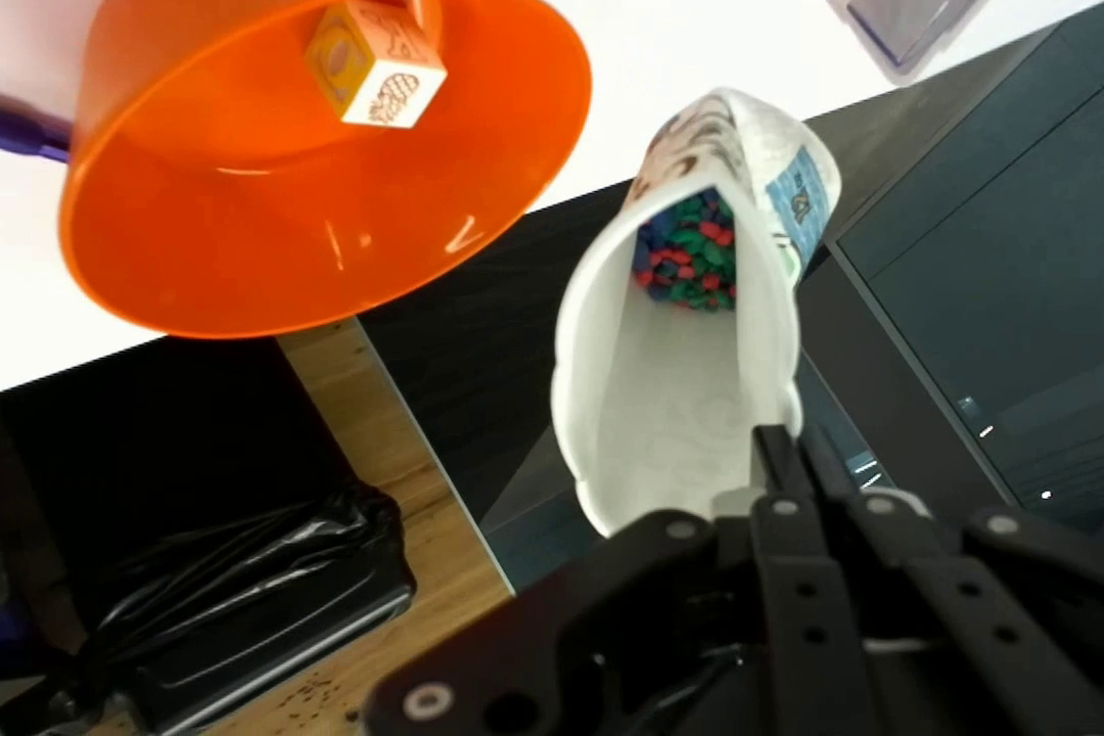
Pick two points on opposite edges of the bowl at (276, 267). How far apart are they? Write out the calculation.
Real size ≈ 17.2 cm
Opposite edges: (67, 169), (560, 169)
Size in pixels = 560 - 67 = 493 px
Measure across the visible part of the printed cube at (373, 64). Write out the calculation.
Real size ≈ 4.7 cm
Opposite edges: (310, 64), (443, 64)
Size in pixels = 443 - 310 = 133 px
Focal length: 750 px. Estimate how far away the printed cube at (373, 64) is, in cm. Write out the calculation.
Distance from the camera = focal length × real size / size in pixels = 750 × 4.7 / 133 = 26.5 cm
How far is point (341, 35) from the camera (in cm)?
26.1
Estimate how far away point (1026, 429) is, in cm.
368.9
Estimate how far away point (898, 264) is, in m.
3.724
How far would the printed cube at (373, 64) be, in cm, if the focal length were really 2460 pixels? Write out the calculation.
Distance from the camera = focal length × real size / size in pixels = 2460 × 4.7 / 133 = 86.9 cm
